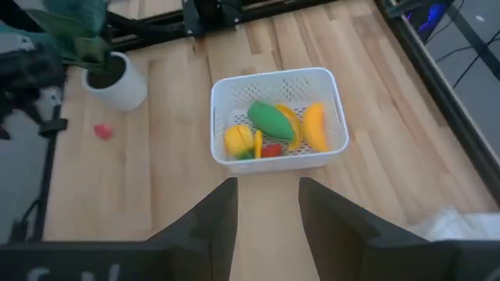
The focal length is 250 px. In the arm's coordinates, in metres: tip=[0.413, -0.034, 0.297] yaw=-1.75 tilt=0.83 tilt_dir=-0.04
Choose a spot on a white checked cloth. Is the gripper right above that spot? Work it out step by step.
White checked cloth: pixel (462, 222)
Where the gripper would land: (285, 242)
Offset right in the image ≈ 0.234 m
Offset up in the image ≈ 0.019 m
Image right, in the arm's axes = (cos(yaw), sin(yaw)) = (cos(-1.75), sin(-1.75)) = (-0.178, -0.984)
Image up, in the arm's axes = (-sin(yaw), cos(yaw)) = (0.984, -0.178)
Move = offset right · image right + offset up · image up = 0.234 · (-0.178, -0.984) + 0.019 · (0.984, -0.178) = (-0.023, -0.234) m
Goal = tip + move = (0.413, -0.034) + (-0.023, -0.234) = (0.390, -0.268) m
Distance to move = √((-0.023)² + (-0.234)²) = 0.235 m
Lined up (within 0.02 m)? 0.235 ≥ 0.02, so no
